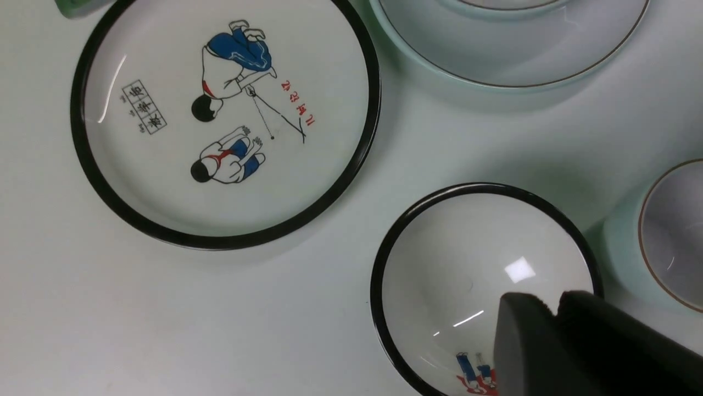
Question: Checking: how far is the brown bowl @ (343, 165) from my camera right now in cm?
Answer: This photo doesn't show any brown bowl.

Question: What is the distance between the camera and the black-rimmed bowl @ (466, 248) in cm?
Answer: Maybe 28.3 centimetres.

